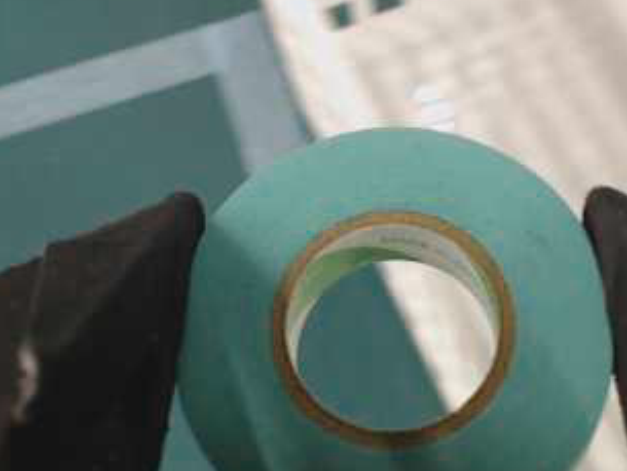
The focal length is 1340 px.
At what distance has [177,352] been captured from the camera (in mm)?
143

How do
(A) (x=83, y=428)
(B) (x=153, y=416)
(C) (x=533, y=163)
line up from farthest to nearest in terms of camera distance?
(C) (x=533, y=163) → (B) (x=153, y=416) → (A) (x=83, y=428)

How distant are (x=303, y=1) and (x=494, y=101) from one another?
14.4 centimetres

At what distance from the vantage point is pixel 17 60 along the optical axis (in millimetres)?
403

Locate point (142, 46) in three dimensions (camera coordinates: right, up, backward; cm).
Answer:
(-5.1, 5.7, -40.1)

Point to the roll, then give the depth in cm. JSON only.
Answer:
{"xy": [393, 338], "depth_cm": 34.4}

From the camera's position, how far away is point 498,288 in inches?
5.72

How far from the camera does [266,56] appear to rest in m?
0.394

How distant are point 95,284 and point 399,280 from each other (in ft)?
0.750

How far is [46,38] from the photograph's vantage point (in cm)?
40.6

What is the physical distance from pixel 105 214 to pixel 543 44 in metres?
0.134

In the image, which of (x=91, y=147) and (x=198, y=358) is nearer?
(x=198, y=358)

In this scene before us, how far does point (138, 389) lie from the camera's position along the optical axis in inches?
5.16

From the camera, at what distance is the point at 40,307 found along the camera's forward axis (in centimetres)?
11.0

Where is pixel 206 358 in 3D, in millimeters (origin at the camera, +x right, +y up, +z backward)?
(-11, -13, -142)

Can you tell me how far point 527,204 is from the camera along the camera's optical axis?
0.151m

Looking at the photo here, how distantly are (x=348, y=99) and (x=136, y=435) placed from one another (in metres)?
0.110

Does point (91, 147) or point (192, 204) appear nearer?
point (192, 204)
